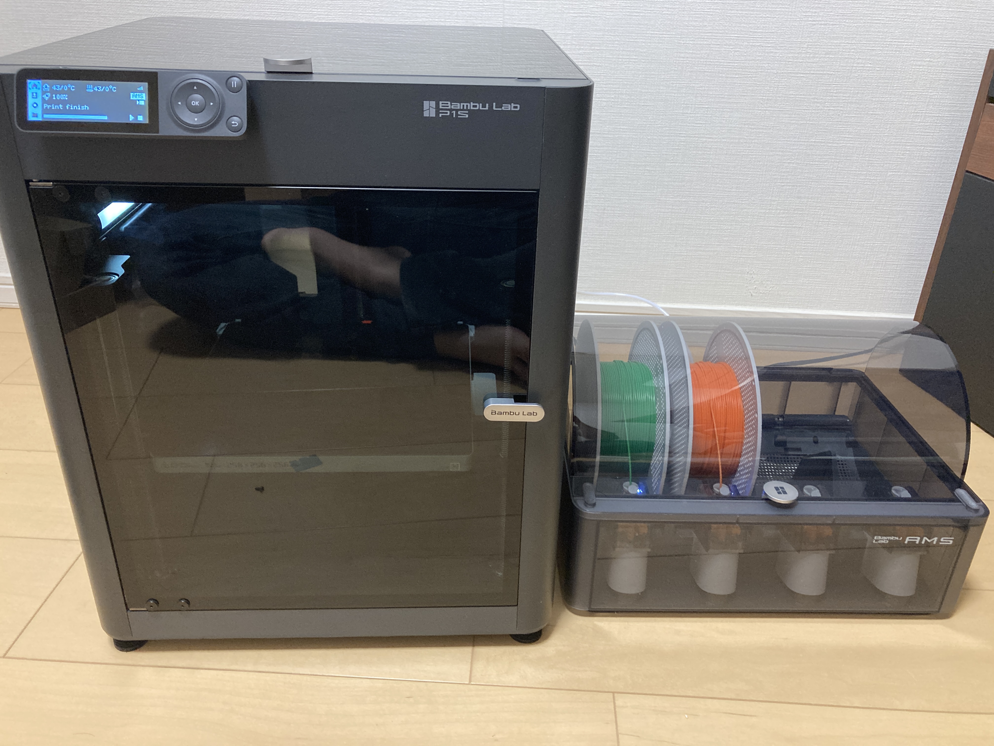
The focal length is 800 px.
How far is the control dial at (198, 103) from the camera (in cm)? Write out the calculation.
Endpoints: (170, 103), (221, 103)
Real span: about 3.0 cm
Apparent span = 221 - 170 = 51 px
Depth = focal length * real span / apparent span = 800 * 3.0 / 51 = 47.1 cm
